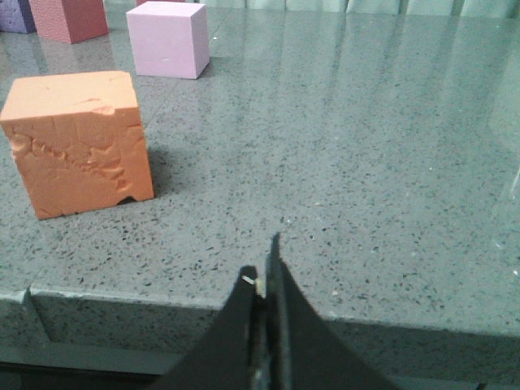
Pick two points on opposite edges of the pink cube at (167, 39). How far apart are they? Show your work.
Actual span ~ 8.0 cm
Opposite edges: (130, 39), (208, 39)
Span in the image = 208 - 130 = 78 px
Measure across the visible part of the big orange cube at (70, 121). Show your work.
Actual span ~ 8.1 cm
Opposite edges: (62, 74), (87, 209)
Span in the image = sqrt((87 - 62)**2 + (209 - 74)**2) = 137 px
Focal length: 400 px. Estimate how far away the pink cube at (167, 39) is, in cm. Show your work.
Depth = focal length * actual span / span in the image = 400 * 8.0 / 78 = 41.0 cm
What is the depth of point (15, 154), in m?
0.20
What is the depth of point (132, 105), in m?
0.21
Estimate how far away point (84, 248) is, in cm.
20.4
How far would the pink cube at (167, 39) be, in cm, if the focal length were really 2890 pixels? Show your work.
Depth = focal length * actual span / span in the image = 2890 * 8.0 / 78 = 296.4 cm
